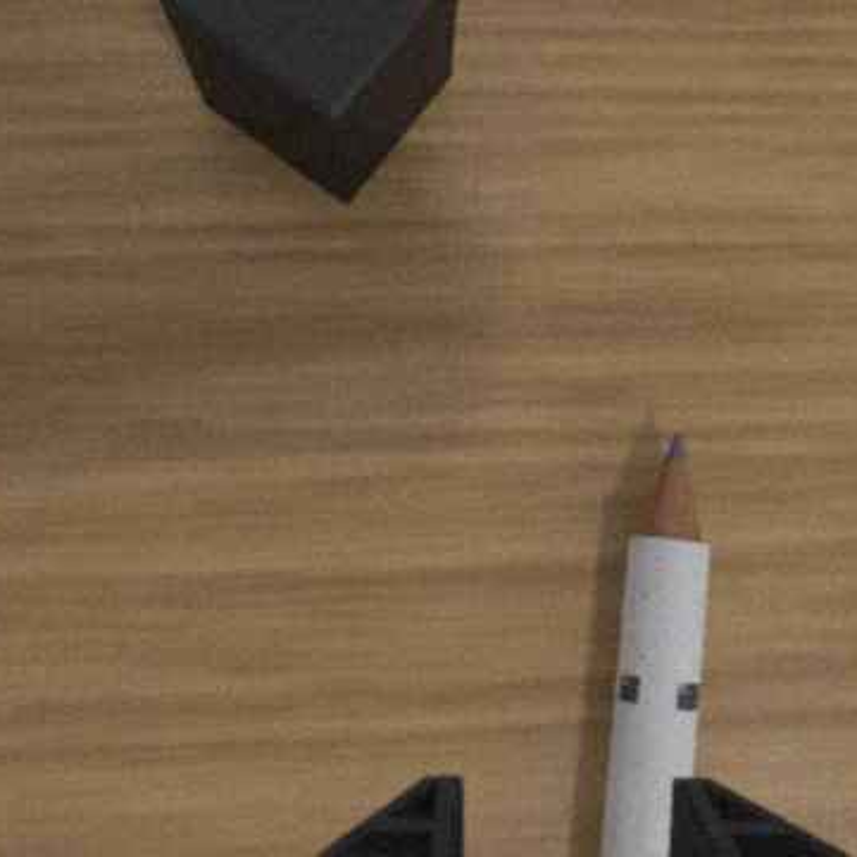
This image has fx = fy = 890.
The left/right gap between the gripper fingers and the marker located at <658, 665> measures 2.9 cm right.
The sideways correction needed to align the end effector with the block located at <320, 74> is 4.2 cm left.
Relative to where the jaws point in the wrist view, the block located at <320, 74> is 9.9 cm up.
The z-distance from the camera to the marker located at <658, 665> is 19.3 cm.
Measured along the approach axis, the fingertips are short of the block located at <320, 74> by 10.4 cm.
